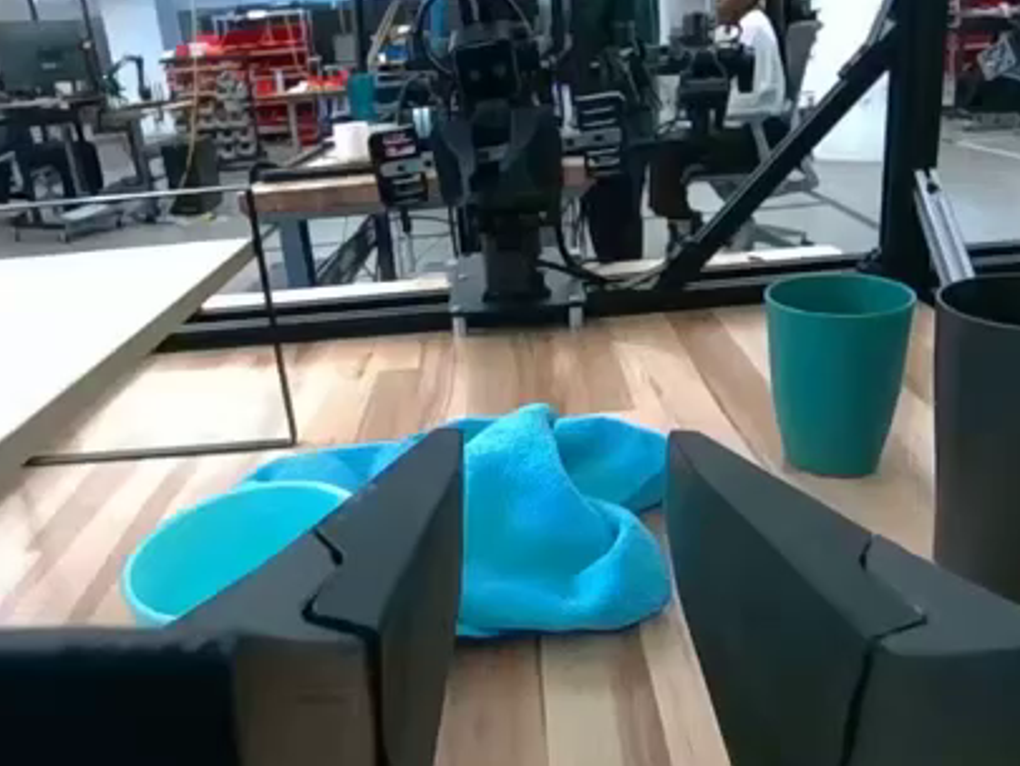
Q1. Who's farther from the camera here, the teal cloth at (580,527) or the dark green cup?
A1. dark green cup

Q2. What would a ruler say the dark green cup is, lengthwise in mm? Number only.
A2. 116

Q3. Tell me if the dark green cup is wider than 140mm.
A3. Nope.

